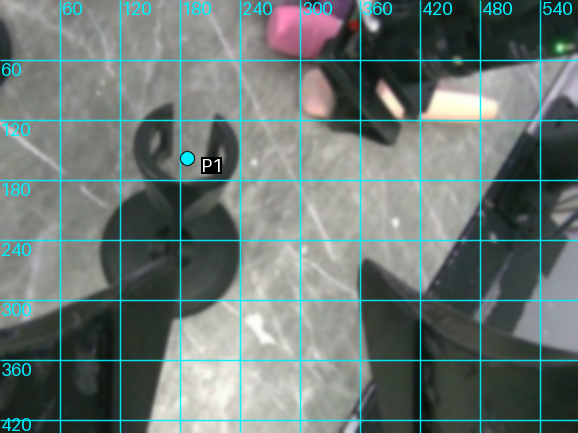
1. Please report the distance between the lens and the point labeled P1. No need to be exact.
35 cm
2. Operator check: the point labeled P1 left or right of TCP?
left
